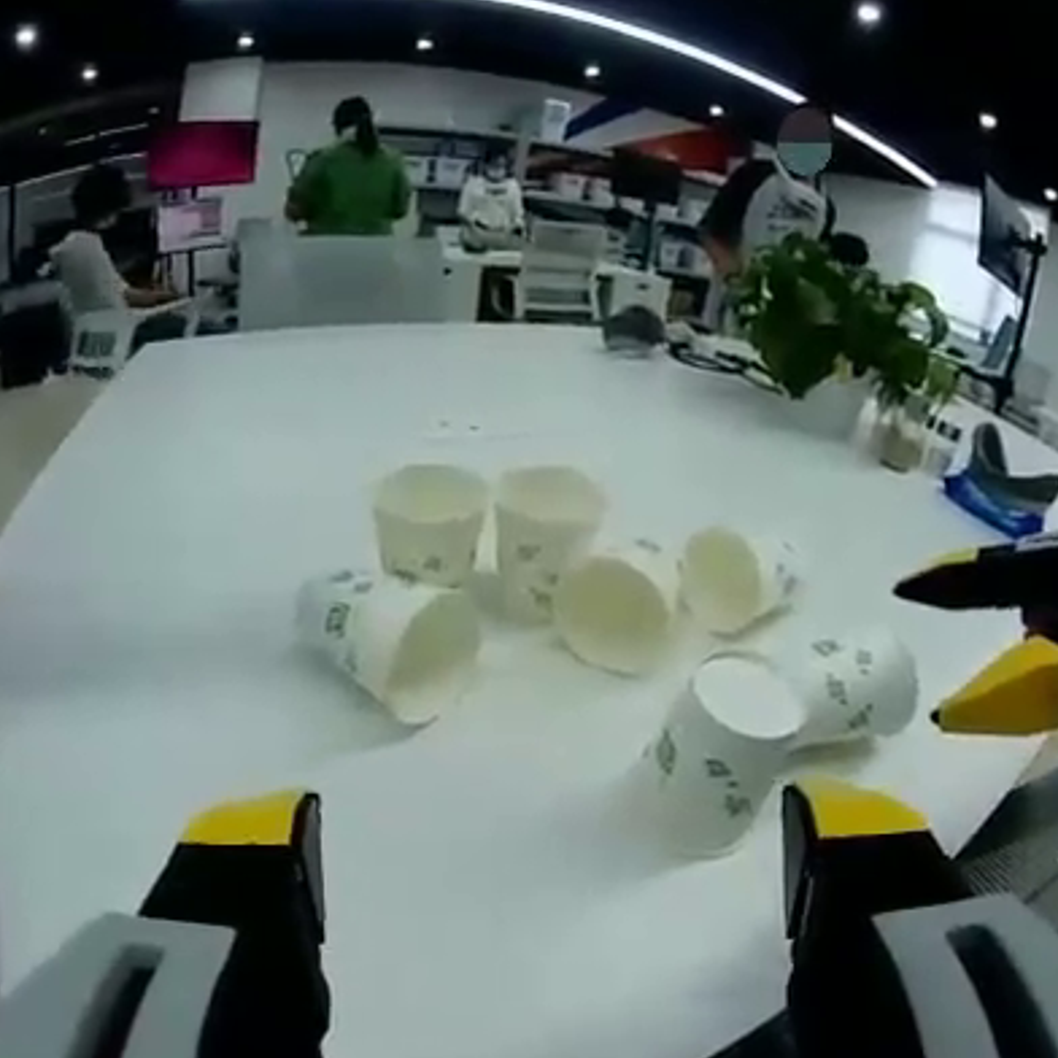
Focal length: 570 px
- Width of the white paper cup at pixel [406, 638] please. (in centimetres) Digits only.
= 6.1
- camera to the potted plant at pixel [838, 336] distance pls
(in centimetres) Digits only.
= 73.6
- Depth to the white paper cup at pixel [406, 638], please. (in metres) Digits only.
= 0.269
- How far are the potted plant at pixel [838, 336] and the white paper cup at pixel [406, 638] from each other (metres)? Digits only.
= 0.764
